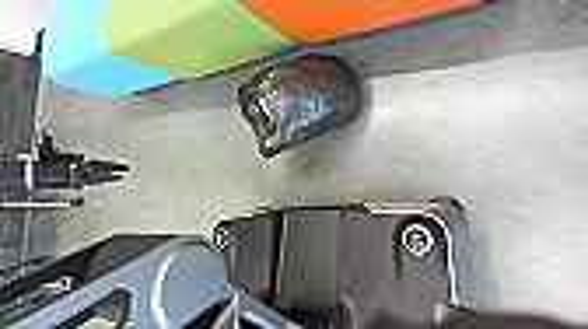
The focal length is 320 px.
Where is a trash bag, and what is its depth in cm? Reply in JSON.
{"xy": [302, 96], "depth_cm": 87.0}
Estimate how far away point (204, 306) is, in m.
0.381
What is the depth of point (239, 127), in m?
1.302
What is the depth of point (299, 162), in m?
1.115
